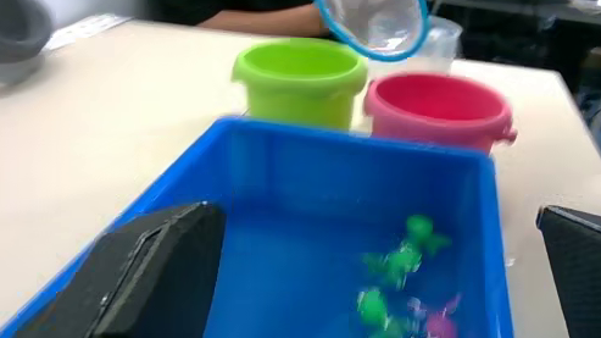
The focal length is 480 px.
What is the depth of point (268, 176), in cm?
35.4
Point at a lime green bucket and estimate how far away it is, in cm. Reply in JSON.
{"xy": [301, 95], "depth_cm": 37.0}
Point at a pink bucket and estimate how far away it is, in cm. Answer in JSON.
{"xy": [450, 111], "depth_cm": 39.7}
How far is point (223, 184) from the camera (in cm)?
33.8
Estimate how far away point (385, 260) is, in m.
0.312
